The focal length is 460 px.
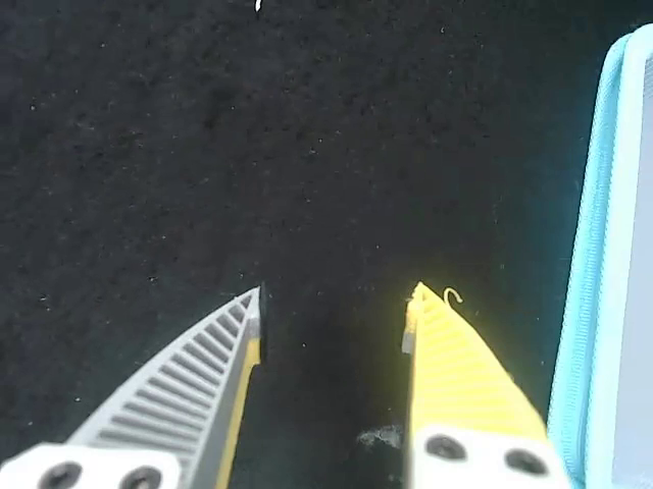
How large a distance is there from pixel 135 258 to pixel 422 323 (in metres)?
0.112

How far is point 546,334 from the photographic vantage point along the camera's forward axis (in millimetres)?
195

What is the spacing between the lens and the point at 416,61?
0.204 metres

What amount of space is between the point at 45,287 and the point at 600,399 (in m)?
0.213

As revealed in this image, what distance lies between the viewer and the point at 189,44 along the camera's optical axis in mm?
190

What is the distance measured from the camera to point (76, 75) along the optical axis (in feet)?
0.596

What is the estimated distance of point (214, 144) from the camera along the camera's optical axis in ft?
0.609

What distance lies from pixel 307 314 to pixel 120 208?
8.2cm

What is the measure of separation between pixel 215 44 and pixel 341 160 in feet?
0.232

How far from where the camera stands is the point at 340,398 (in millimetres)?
179

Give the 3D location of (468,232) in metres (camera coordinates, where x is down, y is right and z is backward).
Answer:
(-0.002, 0.064, -0.195)

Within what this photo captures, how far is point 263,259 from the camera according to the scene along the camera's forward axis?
18.1cm

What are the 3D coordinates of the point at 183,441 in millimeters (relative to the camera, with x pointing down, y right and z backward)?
(36, -23, -81)

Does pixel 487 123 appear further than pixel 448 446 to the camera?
Yes

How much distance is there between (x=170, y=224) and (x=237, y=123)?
0.049 m

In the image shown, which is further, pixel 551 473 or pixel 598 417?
pixel 598 417

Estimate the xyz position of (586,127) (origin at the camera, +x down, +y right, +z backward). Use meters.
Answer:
(-0.051, 0.124, -0.213)

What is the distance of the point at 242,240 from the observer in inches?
7.14

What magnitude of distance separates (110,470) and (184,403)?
21mm

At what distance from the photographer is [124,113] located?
0.183m

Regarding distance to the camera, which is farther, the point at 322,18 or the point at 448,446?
the point at 322,18
